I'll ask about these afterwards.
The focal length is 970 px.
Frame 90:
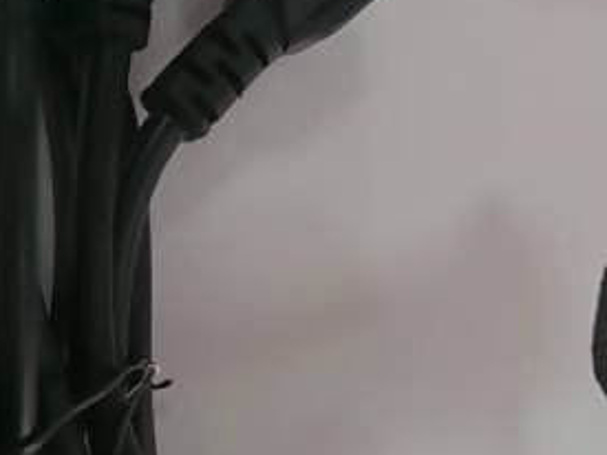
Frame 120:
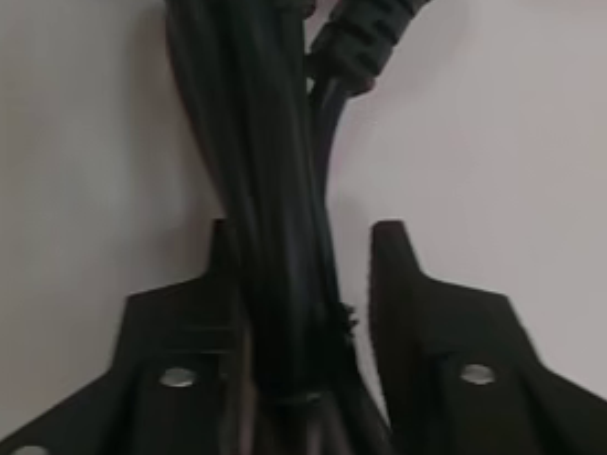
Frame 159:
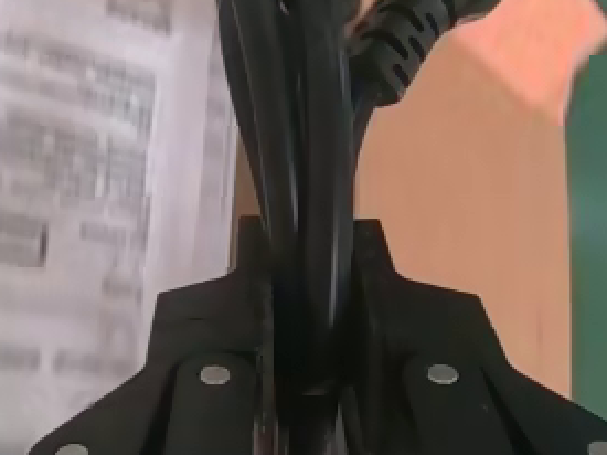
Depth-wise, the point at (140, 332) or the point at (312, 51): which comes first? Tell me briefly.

The point at (312, 51), by the look of it.

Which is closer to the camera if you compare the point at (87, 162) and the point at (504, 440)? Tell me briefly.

The point at (504, 440), by the look of it.

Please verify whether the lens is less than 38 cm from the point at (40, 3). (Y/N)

Y

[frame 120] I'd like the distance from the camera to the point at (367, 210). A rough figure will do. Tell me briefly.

Roughly 17 cm from the viewpoint.

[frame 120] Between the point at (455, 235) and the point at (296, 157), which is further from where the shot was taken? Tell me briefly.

The point at (455, 235).

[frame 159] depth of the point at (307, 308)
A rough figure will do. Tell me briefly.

I'd estimate 13 cm.

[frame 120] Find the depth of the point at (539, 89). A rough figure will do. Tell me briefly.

I'd estimate 19 cm.

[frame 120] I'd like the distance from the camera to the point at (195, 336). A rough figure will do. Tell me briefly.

Roughly 11 cm.

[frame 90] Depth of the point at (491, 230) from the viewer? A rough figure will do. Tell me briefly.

Depth: 18 cm.

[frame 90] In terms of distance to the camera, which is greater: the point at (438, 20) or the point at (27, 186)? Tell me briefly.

The point at (438, 20) is deeper.

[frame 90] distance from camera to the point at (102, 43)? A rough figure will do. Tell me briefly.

Depth: 14 cm.

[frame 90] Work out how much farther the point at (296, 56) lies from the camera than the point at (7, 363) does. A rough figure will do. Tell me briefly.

Around 5 cm, I think.

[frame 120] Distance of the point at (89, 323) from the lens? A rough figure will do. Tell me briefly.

Somewhere near 15 cm.

